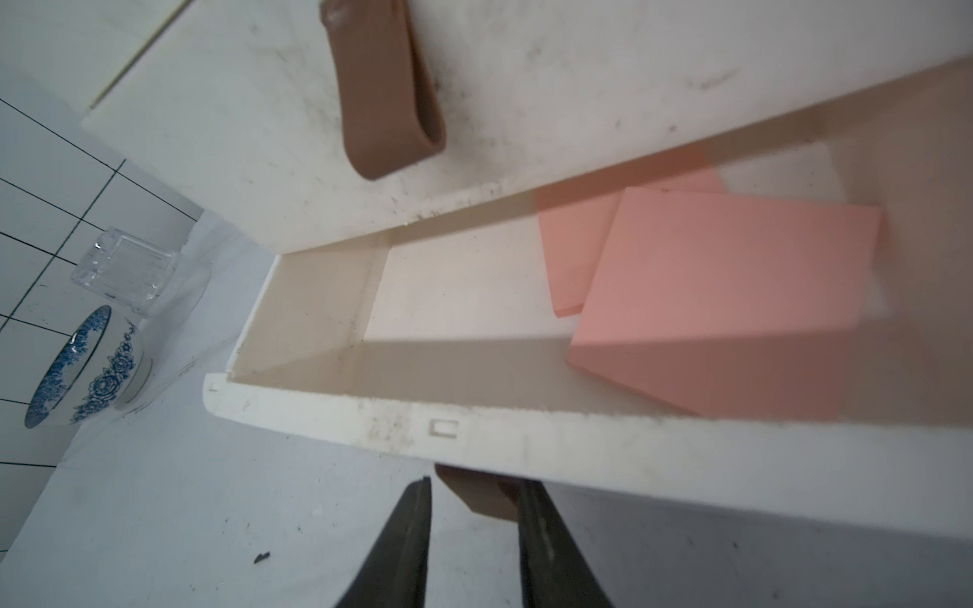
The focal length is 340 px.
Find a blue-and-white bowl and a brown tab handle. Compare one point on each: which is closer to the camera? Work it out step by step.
Blue-and-white bowl: at (96, 374), depth ≈ 32.4 cm
Brown tab handle: at (393, 125), depth ≈ 7.1 cm
Comparison: 7.1 < 32.4
Answer: brown tab handle
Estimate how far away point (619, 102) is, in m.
0.083
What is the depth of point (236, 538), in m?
0.209
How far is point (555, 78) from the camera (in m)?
0.081
